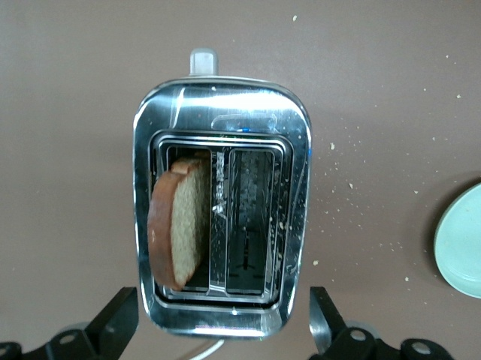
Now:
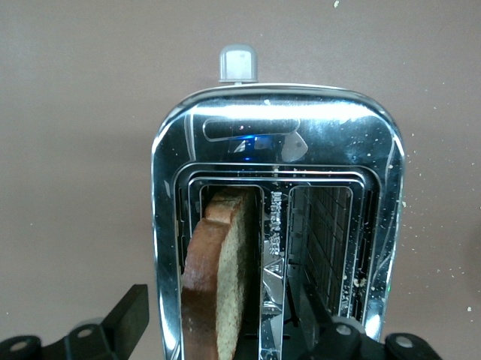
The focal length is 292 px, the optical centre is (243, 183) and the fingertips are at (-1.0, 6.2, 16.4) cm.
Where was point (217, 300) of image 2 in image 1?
[172, 223]
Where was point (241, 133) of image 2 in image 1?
[196, 110]
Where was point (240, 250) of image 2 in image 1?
[198, 200]
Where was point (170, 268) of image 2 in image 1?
[144, 207]
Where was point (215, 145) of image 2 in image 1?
[178, 118]
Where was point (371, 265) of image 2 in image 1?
[289, 210]
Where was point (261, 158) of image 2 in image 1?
[210, 128]
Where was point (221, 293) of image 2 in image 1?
[176, 219]
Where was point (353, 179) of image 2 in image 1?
[275, 145]
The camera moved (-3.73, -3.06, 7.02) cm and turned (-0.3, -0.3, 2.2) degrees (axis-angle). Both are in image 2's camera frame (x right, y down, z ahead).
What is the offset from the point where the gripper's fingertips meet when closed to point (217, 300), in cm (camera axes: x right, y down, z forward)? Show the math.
Match in image 1: (172, 223)
Lens distortion: small
Corrected for the turn = (172, 223) rotated by (0.3, 0.3, -2.2) degrees = (175, 224)
Shift in y = 224 − 300 = -76 px
Pixels from centre = 224 − 183 = 41 px
Depth = (focal length × move down − pixels from centre × move ahead) ÷ shift = (292 × (-3.06) − 41 × 7.02) ÷ (-76) = (-893.52 − 287.82) ÷ (-76) = -1181.34 ÷ (-76) = 15.5 cm
Right of the camera = (x − centre x) × depth ÷ focal length = (217 − 243) × 15.5 ÷ 292 = -1.4 cm
Down from the camera = (y − centre y) × depth ÷ focal length = (300 − 183) × 15.5 ÷ 292 = 6.2 cm
Offset = (right, down, depth) − fingertips = (-1.4, 6.2, 15.5) − (-1.0, 6.2, 16.4) = (-0.4, 0.0, -0.9) cm
Between the fingers? yes
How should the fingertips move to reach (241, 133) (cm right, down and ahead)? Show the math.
Match in image 1: (196, 110)
Lens distortion: small
Corrected for the turn = (196, 110) rotated by (0.3, 0.3, -2.2) degrees = (195, 110)
Shift in x = 195 − 241 = -46 px
Pixels from centre = 195 − 243 = -48 px
Depth = (focal length × move right − pixels from centre × move ahead) ÷ shift = (292 × (-3.73) − (-48) × 7.02) ÷ (-46) = (-1089.16 − (-336.96)) ÷ (-46) = -752.2 ÷ (-46) = 16.4 cm
Right of the camera = (x − centre x) × depth ÷ focal length = (241 − 243) × 16.4 ÷ 292 = -0.1 cm
Down from the camera = (y − centre y) × depth ÷ focal length = (133 − 183) × 16.4 ÷ 292 = -2.8 cm
Offset = (right, down, depth) − fingertips = (-0.1, -2.8, 16.4) − (-1.0, 6.2, 16.4) = (0.9, -9.0, 0.0) cm
Between the fingers? no
